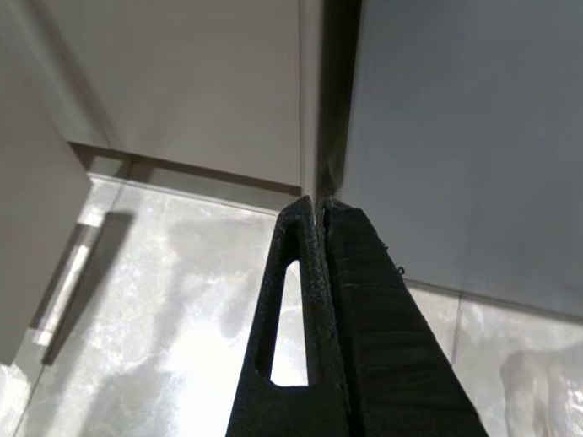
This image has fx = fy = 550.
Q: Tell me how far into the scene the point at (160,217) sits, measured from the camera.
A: 0.948 metres
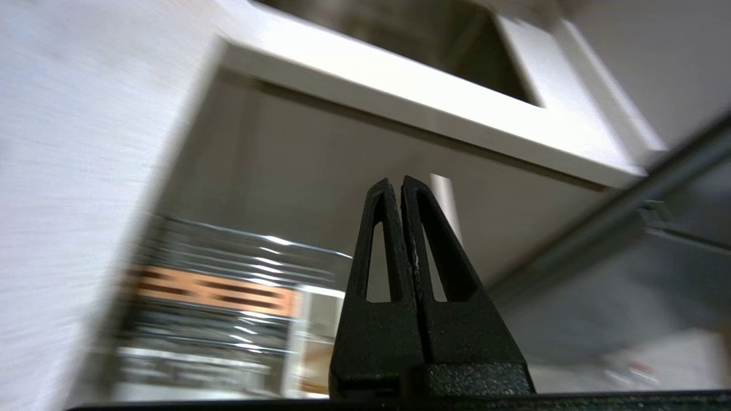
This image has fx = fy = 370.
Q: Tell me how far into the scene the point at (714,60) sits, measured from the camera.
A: 0.539 metres
